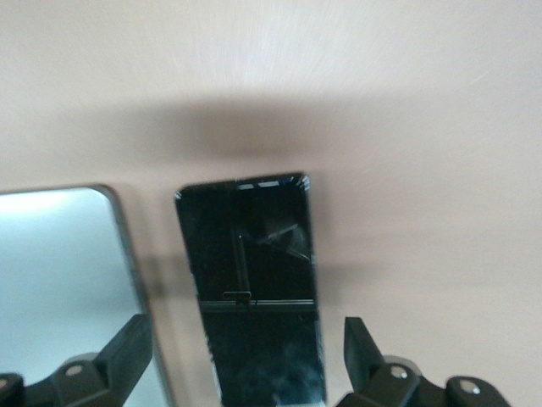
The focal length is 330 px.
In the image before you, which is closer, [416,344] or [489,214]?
[489,214]

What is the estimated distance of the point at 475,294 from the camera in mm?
198

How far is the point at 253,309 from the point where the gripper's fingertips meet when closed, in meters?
0.019

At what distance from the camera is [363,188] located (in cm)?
17.6

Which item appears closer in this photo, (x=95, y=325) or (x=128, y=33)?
(x=128, y=33)

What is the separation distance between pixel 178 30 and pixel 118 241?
111 mm

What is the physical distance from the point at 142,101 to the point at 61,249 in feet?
0.303

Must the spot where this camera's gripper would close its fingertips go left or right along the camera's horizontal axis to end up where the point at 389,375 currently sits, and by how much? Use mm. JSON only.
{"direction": "right", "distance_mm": 48}

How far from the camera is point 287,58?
0.156 m

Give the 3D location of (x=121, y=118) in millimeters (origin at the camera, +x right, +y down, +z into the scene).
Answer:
(-77, -44, 165)

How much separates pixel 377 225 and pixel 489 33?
10.6cm

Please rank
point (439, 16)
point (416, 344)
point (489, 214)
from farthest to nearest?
point (416, 344) > point (489, 214) > point (439, 16)

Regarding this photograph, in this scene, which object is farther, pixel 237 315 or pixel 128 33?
pixel 237 315

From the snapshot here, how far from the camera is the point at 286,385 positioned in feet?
0.655

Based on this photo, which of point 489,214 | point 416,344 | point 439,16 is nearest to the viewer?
point 439,16

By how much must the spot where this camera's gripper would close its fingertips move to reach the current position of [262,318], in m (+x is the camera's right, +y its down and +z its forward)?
(0.005, 0.004, 0.021)

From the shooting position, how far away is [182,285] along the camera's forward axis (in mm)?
195

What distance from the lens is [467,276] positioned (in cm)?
19.4

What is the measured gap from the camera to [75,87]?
0.526ft

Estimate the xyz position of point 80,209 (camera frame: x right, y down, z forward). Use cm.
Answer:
(-10.1, 0.3, 17.0)

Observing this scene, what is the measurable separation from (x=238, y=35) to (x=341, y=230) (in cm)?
11.3

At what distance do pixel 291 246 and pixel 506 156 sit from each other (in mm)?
122

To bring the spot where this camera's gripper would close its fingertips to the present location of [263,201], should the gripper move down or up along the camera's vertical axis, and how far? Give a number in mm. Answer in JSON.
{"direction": "up", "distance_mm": 61}

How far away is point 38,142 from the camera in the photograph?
169mm

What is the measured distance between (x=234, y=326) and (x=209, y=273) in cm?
3.6

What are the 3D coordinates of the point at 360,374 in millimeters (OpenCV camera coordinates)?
(32, 62, 120)

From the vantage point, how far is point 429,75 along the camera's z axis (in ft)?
0.518
